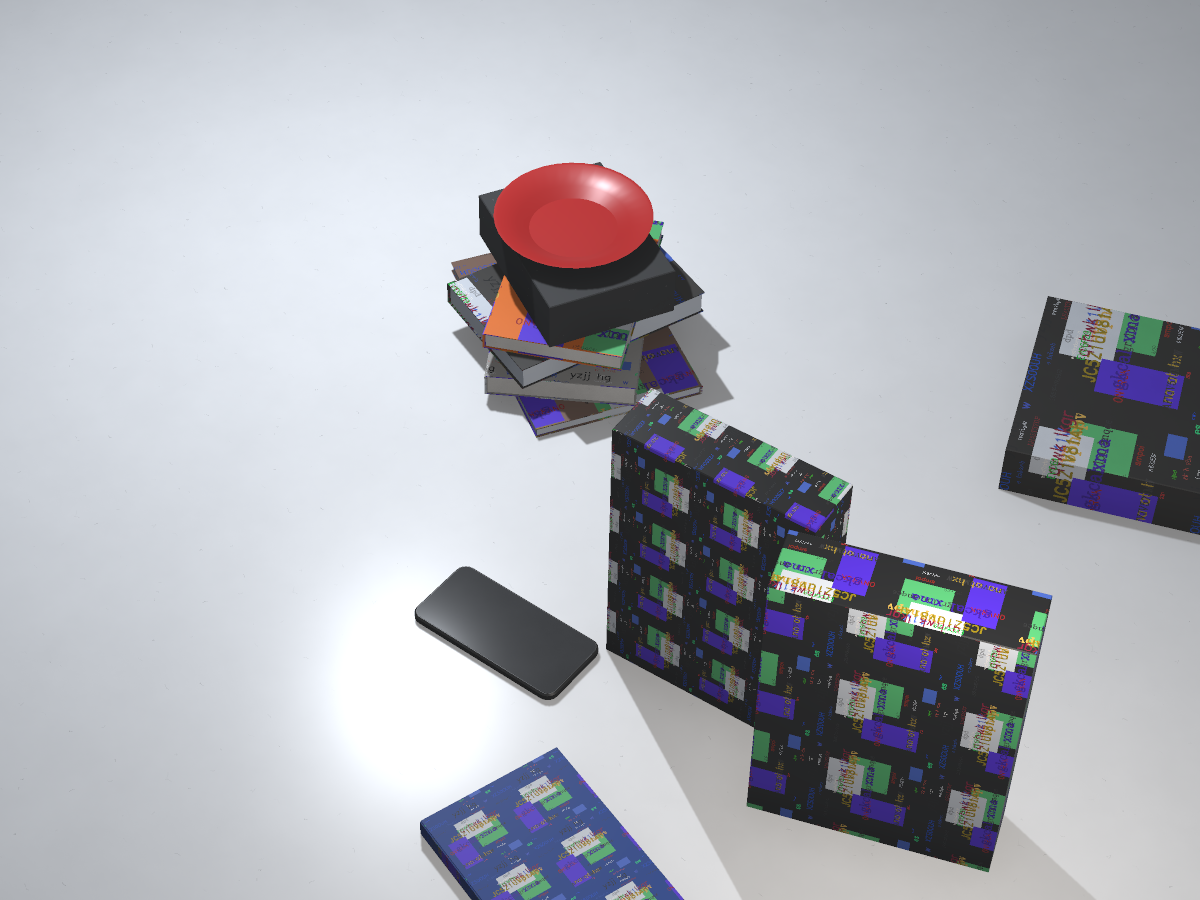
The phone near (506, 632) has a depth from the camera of 2.12 m.
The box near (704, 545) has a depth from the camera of 1.95 m.
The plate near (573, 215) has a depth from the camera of 2.31 m.
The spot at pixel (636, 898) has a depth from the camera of 1.93 m.
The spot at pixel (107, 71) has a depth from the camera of 2.64 m.
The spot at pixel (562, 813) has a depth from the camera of 1.99 m.
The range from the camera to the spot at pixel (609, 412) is 2.31 m.
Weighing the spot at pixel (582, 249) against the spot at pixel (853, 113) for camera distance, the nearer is the spot at pixel (582, 249).
